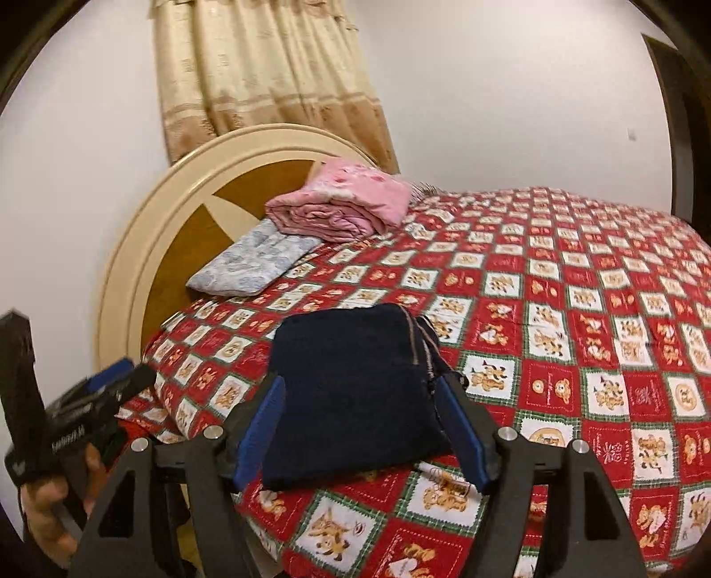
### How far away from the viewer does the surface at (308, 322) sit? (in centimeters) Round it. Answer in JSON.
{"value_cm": 44}

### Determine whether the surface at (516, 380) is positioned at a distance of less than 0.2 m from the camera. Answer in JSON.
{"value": false}

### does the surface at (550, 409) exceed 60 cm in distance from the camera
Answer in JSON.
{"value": false}

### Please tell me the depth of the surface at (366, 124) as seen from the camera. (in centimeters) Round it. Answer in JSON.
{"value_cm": 148}

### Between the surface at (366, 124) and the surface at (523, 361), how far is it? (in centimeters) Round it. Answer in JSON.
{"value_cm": 170}

